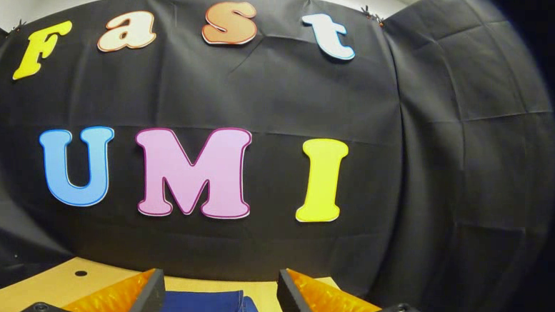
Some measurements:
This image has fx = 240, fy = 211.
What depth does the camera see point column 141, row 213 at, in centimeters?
It's roughly 63.2cm from the lens.
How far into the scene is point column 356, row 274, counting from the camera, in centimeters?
Approximately 79.0cm.
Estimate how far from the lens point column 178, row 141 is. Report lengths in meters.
It's 0.636m away.
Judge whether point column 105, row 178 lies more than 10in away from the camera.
yes
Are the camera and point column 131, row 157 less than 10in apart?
no
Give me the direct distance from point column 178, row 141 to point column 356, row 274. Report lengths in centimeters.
Somewhere around 88.8cm.
